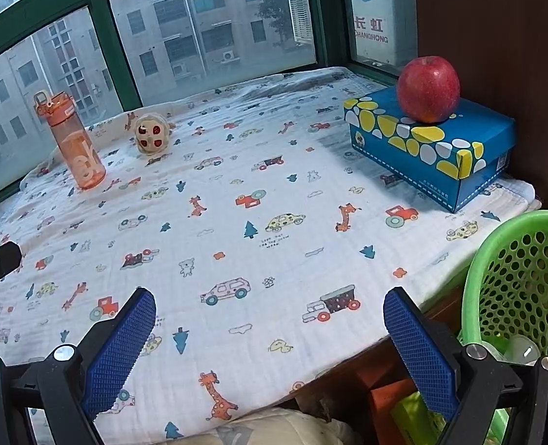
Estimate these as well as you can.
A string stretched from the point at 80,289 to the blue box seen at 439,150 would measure 48.5cm.
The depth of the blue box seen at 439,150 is 29.2cm.
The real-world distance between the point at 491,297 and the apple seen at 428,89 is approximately 26.1cm.
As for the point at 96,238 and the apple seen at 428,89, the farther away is the point at 96,238.
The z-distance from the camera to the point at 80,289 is 34.6cm.
